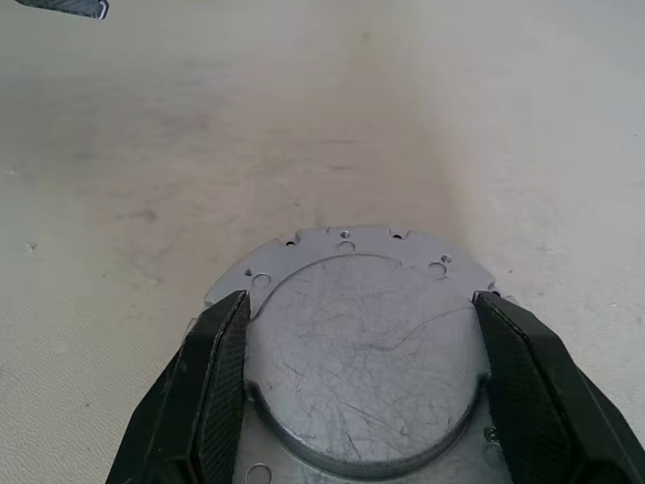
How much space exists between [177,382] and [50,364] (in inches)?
3.59

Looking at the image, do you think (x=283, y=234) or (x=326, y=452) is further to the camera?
(x=283, y=234)

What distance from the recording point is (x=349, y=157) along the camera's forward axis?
21.0cm

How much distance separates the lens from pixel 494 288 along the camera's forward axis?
113mm

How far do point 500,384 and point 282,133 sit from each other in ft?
0.551

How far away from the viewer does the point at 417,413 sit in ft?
0.285

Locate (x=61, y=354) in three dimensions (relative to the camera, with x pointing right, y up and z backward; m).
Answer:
(-0.085, -0.037, -0.139)

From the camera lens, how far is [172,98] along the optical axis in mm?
242

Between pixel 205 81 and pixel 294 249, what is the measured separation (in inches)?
6.90

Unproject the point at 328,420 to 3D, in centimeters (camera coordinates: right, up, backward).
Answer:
(0.1, -3.5, -8.6)

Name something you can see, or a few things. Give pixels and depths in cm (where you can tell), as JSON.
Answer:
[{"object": "lid", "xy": [364, 363], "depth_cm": 9.5}, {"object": "pale table", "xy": [297, 100]}]

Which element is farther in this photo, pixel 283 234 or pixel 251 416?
pixel 283 234

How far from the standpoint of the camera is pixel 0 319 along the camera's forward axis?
14.7cm

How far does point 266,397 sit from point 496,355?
0.048 metres

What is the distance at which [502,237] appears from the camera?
0.577ft

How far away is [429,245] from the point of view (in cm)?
12.1

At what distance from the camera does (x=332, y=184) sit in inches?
7.79

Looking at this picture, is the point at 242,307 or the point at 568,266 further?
the point at 568,266
